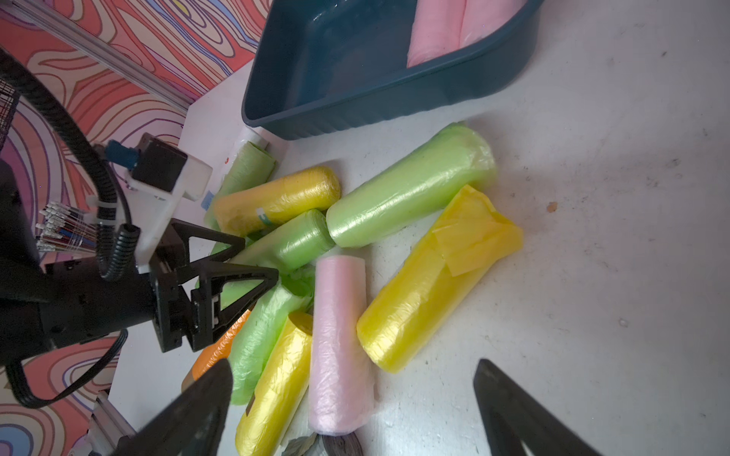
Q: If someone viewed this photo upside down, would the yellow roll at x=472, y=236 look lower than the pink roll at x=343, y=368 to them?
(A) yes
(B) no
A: A
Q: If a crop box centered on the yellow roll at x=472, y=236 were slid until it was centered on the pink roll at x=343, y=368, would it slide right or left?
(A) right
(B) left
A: B
